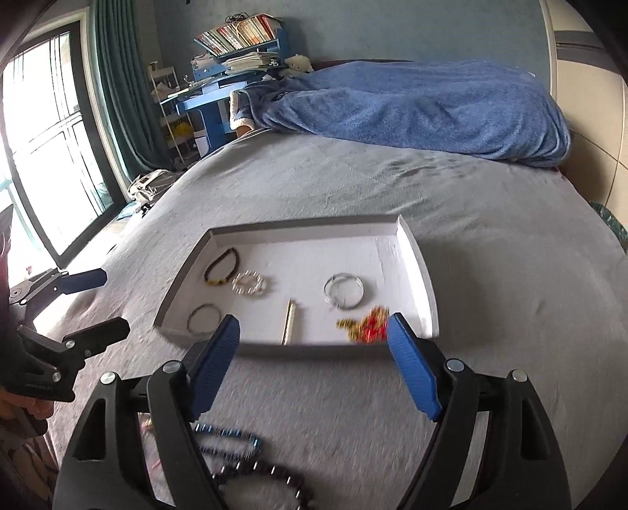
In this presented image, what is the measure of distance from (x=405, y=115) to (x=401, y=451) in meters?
0.88

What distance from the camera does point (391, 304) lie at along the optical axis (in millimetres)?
251

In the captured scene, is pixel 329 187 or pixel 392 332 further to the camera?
pixel 329 187

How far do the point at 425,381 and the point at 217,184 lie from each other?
62.3cm

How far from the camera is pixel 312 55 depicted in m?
1.22

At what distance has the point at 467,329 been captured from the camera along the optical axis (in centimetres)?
21.0

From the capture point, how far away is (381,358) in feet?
0.67

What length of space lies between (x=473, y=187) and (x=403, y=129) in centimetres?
38.6

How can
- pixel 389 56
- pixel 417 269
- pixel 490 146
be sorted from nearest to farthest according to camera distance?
pixel 417 269, pixel 490 146, pixel 389 56

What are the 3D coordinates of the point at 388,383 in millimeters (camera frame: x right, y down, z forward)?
(70, 113, 187)

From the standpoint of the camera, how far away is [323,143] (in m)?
0.76

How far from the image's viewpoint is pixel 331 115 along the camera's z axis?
0.80 metres

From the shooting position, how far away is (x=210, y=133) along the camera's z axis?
1626 mm

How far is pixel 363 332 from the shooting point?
222 mm

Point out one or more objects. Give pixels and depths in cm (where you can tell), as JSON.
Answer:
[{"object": "pearl bar clip", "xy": [290, 321], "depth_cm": 24.9}, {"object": "blue bead bracelet", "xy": [227, 433]}, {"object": "pearl bracelet", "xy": [251, 290]}, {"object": "shallow white tray", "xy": [422, 282], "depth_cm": 23.6}, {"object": "silver bangle", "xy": [343, 304]}, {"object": "dark bead bracelet", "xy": [235, 257]}]

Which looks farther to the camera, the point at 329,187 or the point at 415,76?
the point at 415,76

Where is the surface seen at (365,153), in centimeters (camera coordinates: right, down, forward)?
(15.9, -30.2, 64.8)

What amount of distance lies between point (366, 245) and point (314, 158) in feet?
1.35
